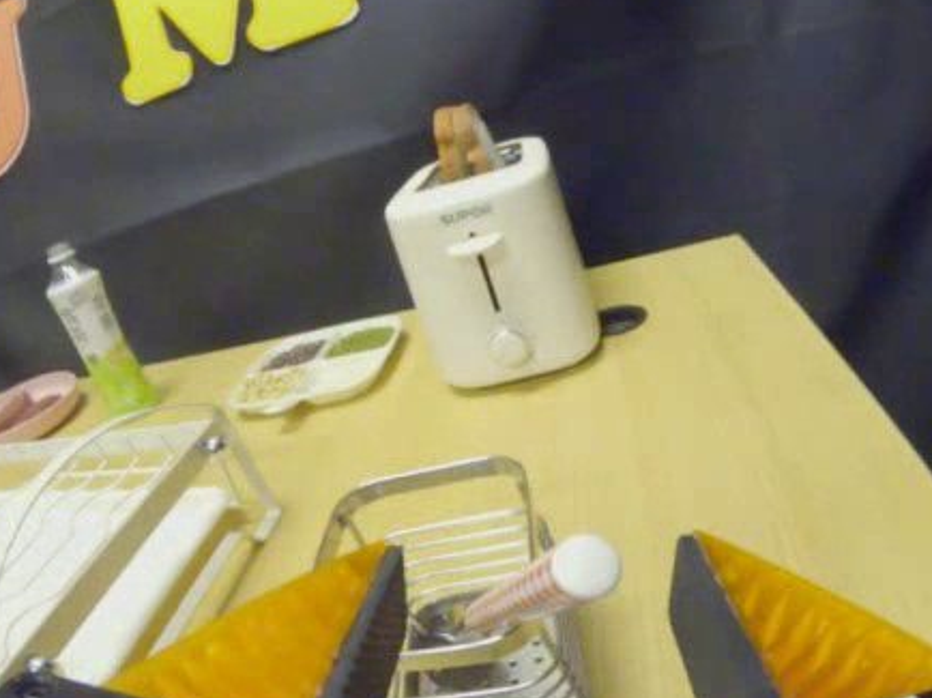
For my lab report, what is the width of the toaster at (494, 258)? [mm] 124 millimetres
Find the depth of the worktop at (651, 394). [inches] 17.2 inches
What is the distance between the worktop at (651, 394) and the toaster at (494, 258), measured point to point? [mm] 144 millimetres
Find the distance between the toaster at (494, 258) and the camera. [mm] 457 millimetres
